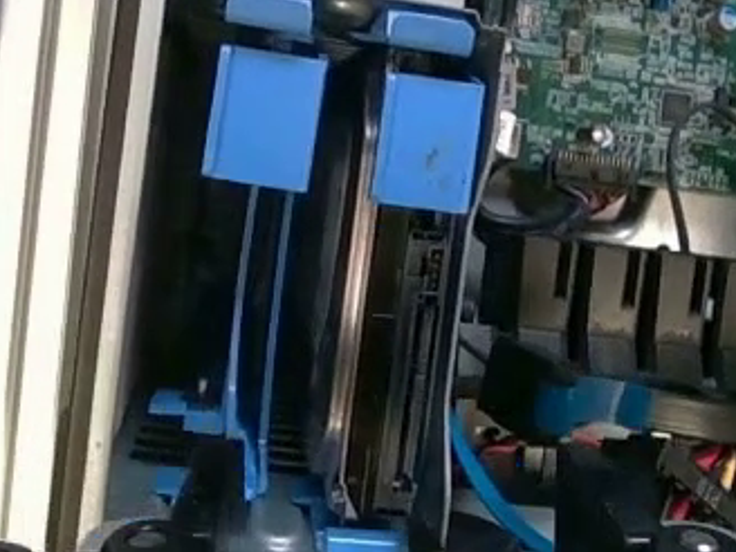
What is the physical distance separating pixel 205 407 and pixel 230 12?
9.5 cm

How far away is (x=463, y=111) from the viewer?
6.99 inches

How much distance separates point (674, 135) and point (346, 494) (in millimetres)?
189

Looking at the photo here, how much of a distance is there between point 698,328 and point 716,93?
0.115 metres

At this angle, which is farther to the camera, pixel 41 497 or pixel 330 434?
pixel 41 497

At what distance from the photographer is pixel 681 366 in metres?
0.258

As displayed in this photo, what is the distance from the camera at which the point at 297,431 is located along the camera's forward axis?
0.225 meters

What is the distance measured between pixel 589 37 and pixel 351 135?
16.5 centimetres

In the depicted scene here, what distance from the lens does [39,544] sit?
34.0cm

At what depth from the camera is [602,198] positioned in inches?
12.87

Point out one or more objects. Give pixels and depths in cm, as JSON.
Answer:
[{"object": "disk", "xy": [409, 315], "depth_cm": 18.8}]

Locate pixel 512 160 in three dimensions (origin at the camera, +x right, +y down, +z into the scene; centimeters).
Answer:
(5.3, -4.2, 32.3)

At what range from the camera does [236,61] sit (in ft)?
0.553

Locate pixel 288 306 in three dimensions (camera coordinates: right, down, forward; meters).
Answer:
(-0.020, 0.007, 0.219)

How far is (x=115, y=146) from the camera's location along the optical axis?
0.155 m

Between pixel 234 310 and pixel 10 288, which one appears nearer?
pixel 234 310

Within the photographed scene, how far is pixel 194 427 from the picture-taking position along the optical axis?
8.25 inches
